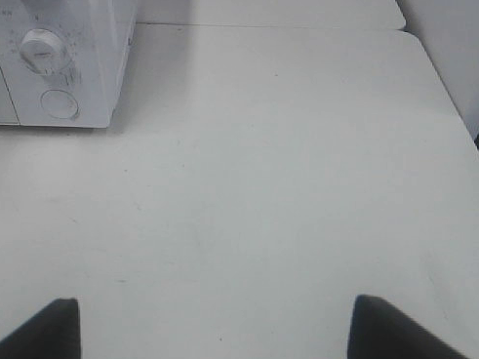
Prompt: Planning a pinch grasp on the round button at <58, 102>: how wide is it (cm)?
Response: Looks like 3.6 centimeters.

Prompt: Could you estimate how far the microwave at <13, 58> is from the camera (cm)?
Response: I'd estimate 45.1 centimeters.

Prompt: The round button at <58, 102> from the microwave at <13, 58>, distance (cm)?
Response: Roughly 5.7 centimeters.

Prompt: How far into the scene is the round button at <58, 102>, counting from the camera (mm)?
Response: Roughly 488 millimeters from the viewpoint.

